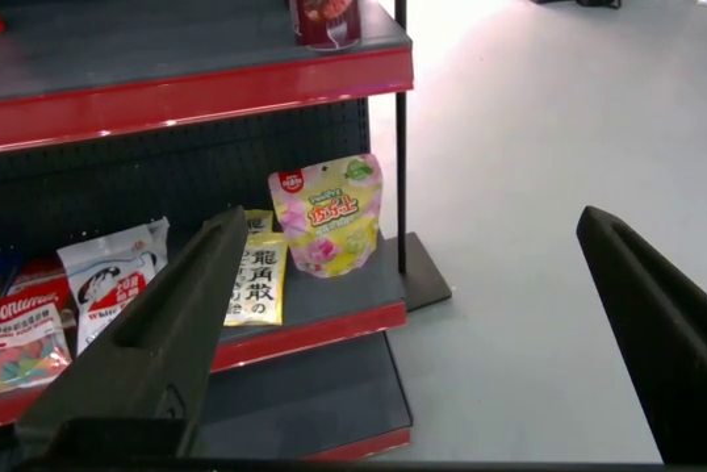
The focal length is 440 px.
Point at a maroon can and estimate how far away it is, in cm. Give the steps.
Pixel: (333, 28)
Edge pixels: (293, 25), (360, 25)
Apparent size = 360 − 293 = 67 px
Real size ≈ 6.2 cm
Depth = focal length × real size / apparent size = 440 × 6.2 / 67 = 40.7 cm
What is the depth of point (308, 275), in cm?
75.9
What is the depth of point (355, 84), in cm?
41.5
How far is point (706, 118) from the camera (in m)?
2.011
